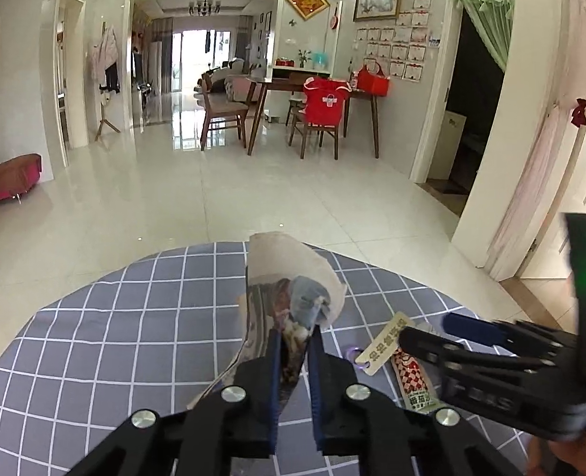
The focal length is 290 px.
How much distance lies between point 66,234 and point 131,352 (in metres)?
1.82

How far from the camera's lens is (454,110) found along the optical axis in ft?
7.68

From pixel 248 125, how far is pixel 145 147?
3.897 feet

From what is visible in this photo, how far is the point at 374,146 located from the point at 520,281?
210.7 centimetres

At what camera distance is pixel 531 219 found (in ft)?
4.01

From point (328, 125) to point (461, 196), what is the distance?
1.46 metres

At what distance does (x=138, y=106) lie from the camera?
3678mm

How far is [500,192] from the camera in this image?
4.434 feet

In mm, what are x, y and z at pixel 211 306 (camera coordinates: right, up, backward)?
(-76, -62, -258)

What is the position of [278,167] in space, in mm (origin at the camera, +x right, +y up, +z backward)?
(-128, 613, -2490)

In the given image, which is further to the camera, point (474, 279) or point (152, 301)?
point (474, 279)

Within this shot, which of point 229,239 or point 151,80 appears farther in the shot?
point 151,80

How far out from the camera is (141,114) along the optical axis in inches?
146.41

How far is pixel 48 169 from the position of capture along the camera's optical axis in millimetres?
2050

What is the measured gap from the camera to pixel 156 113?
155.85 inches

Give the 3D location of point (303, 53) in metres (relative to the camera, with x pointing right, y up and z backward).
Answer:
(0.160, 2.759, -3.718)

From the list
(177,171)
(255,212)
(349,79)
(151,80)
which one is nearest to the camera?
(255,212)

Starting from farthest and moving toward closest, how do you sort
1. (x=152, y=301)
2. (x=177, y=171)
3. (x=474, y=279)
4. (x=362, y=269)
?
(x=177, y=171) > (x=474, y=279) > (x=362, y=269) > (x=152, y=301)

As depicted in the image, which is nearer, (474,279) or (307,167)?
(474,279)

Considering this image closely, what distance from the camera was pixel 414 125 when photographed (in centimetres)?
247.3

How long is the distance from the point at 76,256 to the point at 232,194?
3.650 feet

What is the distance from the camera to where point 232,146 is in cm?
290.0

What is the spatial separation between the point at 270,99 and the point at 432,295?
4229 mm
